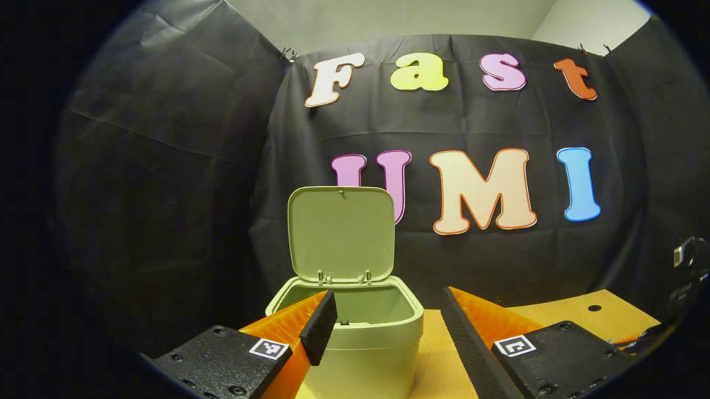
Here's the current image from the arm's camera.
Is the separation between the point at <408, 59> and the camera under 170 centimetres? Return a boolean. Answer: true
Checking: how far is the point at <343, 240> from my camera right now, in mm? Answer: about 388 millimetres
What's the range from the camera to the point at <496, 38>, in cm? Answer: about 58.9 centimetres
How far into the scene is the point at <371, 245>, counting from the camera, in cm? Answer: about 39.1 centimetres
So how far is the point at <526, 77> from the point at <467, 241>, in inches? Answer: about 28.8 inches
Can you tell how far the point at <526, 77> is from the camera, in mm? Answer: about 548 millimetres
